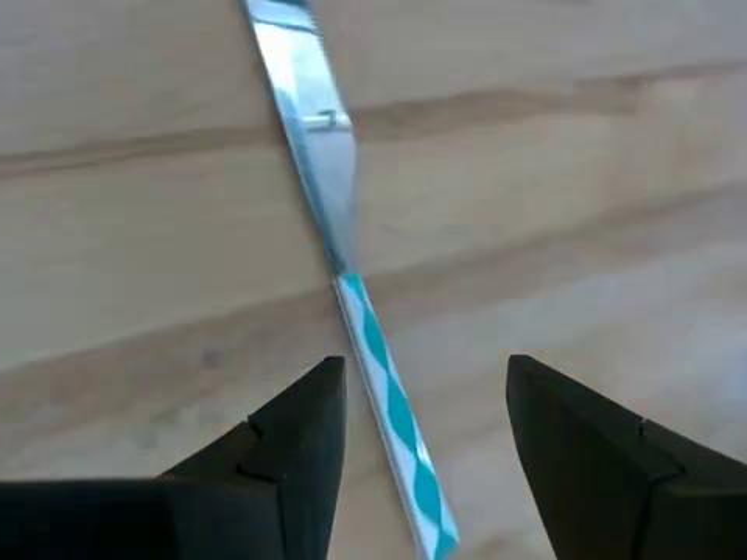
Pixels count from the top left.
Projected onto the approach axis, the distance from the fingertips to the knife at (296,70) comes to 40mm.
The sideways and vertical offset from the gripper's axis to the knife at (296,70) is 31mm left and 63mm up.
